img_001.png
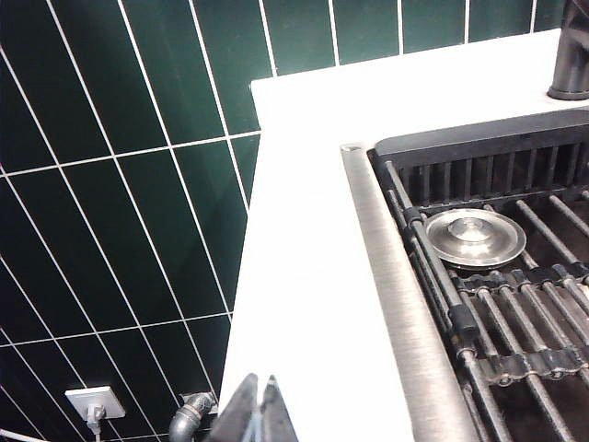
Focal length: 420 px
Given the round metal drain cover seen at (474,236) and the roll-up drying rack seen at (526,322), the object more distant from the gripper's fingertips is the round metal drain cover.
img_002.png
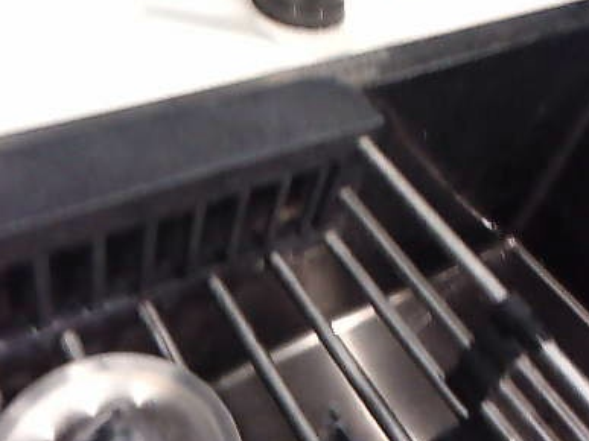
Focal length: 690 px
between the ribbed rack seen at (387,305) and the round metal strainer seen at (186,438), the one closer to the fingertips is the round metal strainer.
